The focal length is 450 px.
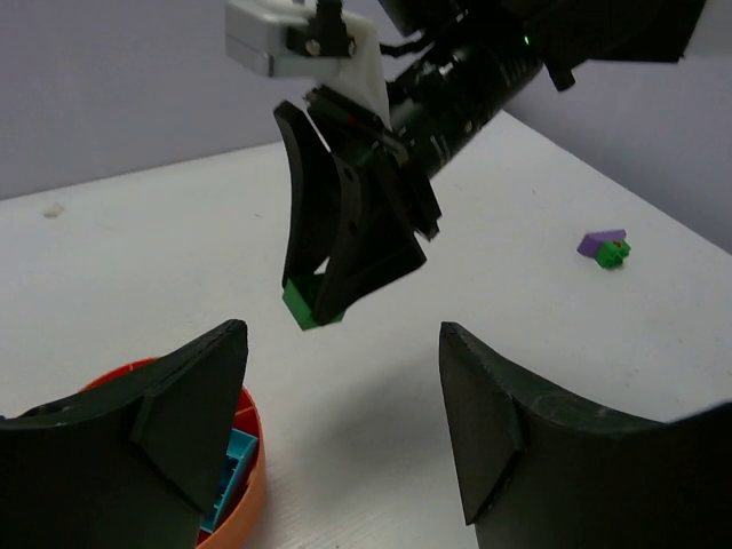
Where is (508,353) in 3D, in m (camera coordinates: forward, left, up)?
(0.498, -0.168, -0.083)

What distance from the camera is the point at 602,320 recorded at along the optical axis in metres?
0.54

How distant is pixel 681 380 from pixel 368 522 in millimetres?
383

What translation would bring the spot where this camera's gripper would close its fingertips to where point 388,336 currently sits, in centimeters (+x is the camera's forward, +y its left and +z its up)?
(35.0, -4.0, -4.7)

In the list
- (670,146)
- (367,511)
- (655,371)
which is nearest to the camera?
(367,511)

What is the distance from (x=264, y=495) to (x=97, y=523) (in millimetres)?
335

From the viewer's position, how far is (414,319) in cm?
52.1

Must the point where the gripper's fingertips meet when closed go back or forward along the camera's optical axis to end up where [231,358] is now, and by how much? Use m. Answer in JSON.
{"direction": "back", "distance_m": 0.018}

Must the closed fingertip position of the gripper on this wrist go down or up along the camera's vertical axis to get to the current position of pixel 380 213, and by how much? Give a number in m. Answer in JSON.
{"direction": "up", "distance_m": 0.052}

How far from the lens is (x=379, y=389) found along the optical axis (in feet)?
1.49

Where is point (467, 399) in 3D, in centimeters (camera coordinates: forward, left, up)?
(10.8, -2.6, -2.9)

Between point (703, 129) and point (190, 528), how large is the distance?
86.9cm

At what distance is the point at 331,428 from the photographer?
0.42 metres

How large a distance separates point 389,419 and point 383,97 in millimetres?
314

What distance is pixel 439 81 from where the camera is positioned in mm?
241

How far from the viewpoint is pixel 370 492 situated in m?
0.38

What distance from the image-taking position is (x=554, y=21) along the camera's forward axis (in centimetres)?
21.1

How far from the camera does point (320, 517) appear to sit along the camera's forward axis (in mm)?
367

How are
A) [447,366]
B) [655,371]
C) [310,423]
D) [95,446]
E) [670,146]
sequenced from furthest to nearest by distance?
[670,146] > [655,371] > [310,423] > [447,366] > [95,446]

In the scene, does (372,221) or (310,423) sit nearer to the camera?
(372,221)

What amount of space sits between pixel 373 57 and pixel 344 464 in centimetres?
33.3

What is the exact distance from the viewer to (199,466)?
10.7 cm

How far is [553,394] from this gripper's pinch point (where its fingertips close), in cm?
7.7

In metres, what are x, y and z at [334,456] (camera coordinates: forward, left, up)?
(0.403, 0.021, -0.160)

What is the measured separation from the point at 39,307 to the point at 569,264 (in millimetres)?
649

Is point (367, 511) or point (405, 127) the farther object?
point (367, 511)

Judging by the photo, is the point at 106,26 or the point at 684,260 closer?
the point at 106,26
